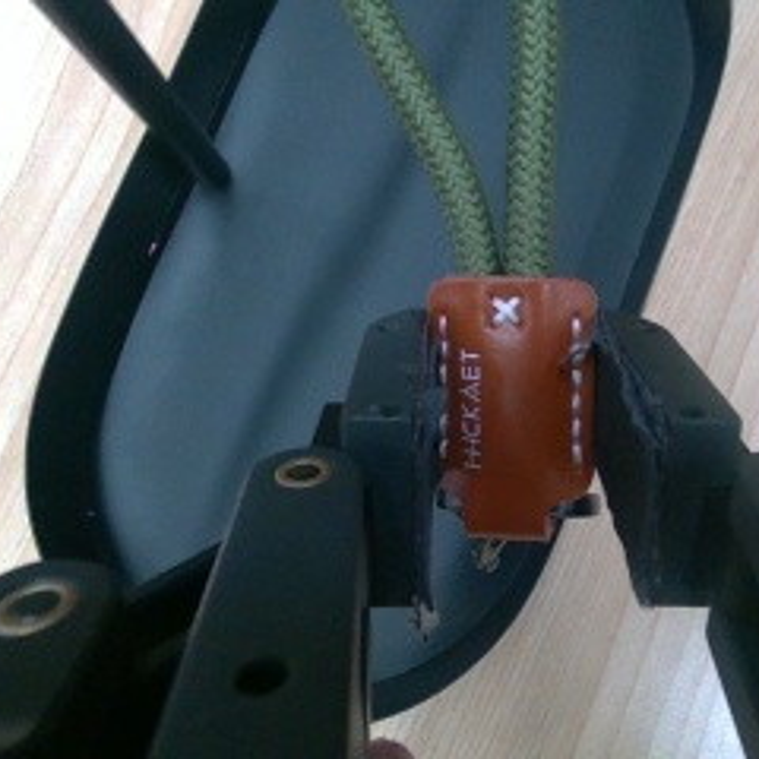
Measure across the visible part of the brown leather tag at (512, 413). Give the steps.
Real span ≈ 3.8 cm
Edge pixels: (512, 279), (512, 539)
Span in the image = 539 − 279 = 260 px
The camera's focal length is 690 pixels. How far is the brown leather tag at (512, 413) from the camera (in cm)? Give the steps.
Distance = focal length × real span ÷ span in the image = 690 × 3.8 ÷ 260 = 10.1 cm
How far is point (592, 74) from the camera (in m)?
0.237
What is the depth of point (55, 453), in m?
0.203
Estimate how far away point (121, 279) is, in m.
0.214
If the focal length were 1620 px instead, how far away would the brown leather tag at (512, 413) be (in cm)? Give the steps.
Distance = focal length × real span ÷ span in the image = 1620 × 3.8 ÷ 260 = 23.7 cm
